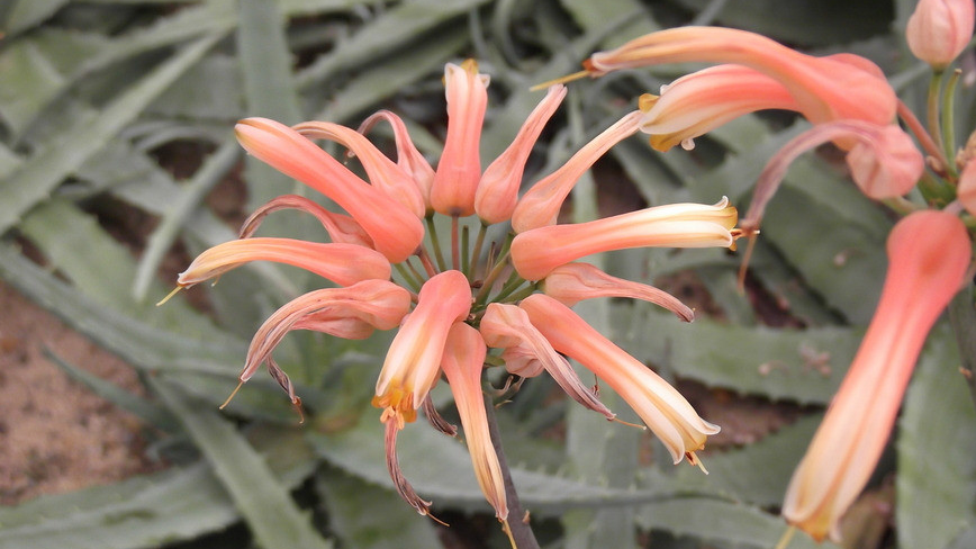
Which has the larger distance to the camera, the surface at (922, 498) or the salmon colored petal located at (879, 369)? surface at (922, 498)
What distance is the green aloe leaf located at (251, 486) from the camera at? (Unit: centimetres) 31
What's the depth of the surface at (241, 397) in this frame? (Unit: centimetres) 31
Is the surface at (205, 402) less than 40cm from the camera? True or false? true
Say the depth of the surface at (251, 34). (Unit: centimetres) 35
